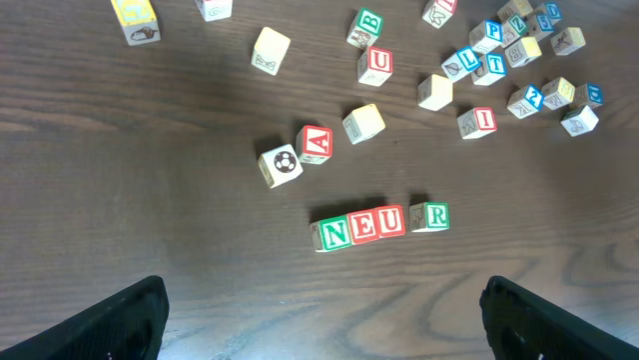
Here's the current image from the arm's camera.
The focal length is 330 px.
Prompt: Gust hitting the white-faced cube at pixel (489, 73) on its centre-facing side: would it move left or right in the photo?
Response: right

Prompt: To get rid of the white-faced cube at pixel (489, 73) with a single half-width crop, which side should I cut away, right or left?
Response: right

